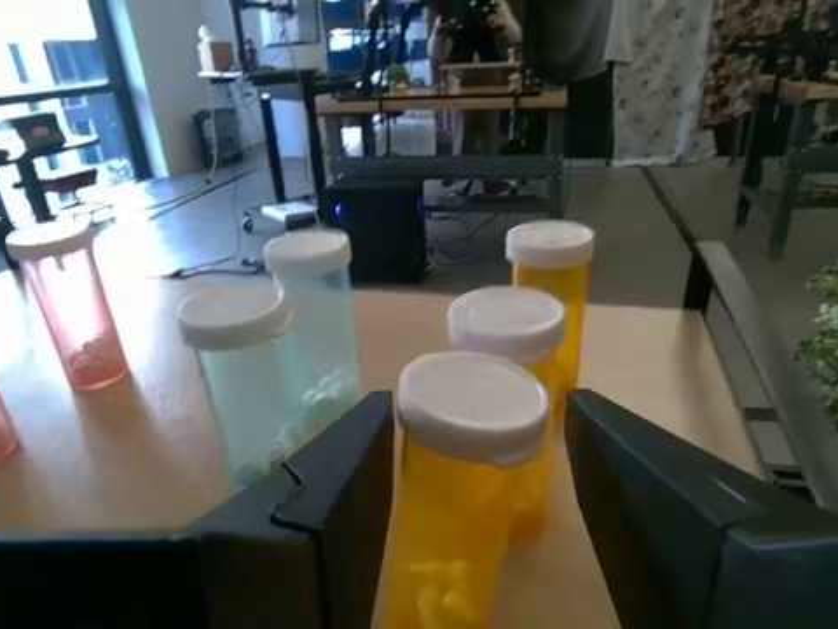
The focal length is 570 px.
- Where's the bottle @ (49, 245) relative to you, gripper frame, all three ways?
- Left: 0.146 metres, up: 0.009 metres, forward: 0.098 metres.
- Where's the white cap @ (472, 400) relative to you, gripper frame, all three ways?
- Left: 0.004 metres, up: 0.011 metres, back: 0.015 metres.
